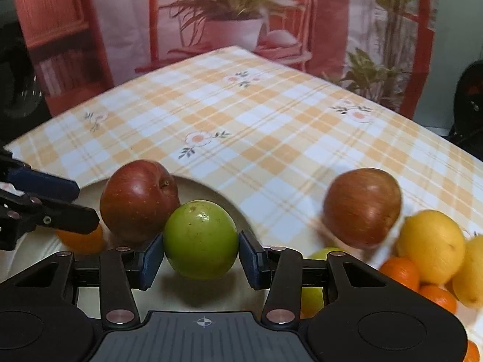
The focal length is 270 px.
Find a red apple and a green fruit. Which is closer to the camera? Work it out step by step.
Red apple: pixel (139, 199), depth: about 17.8 cm
Green fruit: pixel (201, 239), depth: about 13.0 cm
Comparison: 13.0 < 17.8
Answer: green fruit
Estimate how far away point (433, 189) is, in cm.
22.2
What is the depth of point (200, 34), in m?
0.601
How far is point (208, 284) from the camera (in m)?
0.182
